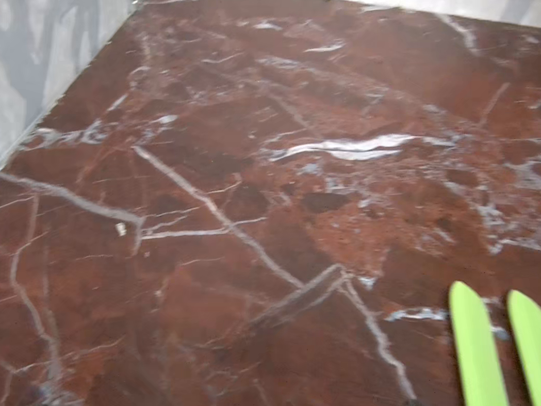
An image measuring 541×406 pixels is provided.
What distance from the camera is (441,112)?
274 mm

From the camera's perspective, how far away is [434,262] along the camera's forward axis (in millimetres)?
199

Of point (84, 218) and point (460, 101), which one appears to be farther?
point (460, 101)

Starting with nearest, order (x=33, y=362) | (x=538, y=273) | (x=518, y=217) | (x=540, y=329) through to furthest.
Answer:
(x=33, y=362) < (x=540, y=329) < (x=538, y=273) < (x=518, y=217)

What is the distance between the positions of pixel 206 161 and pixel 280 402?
0.140 m

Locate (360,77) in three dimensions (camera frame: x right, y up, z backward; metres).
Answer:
(0.067, 0.091, -0.291)

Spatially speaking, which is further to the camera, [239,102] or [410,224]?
[239,102]

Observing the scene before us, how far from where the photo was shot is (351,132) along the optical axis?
254 millimetres

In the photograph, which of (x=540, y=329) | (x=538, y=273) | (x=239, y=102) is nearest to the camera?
(x=540, y=329)

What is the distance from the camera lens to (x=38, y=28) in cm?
29.0

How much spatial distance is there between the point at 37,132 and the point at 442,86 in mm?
303

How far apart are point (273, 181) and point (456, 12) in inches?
11.58

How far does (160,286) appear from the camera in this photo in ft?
0.569

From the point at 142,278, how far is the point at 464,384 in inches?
6.14

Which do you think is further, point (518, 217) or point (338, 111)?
point (338, 111)

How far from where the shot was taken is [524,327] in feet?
0.585

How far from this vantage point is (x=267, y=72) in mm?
287

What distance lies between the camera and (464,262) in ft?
0.660

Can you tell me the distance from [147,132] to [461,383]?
0.728ft

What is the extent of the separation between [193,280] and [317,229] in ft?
0.249

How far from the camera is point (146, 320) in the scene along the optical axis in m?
0.163

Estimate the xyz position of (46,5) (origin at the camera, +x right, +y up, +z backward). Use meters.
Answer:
(-0.202, 0.166, -0.295)

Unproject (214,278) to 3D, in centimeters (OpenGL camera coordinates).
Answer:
(-3.0, -3.8, -18.0)
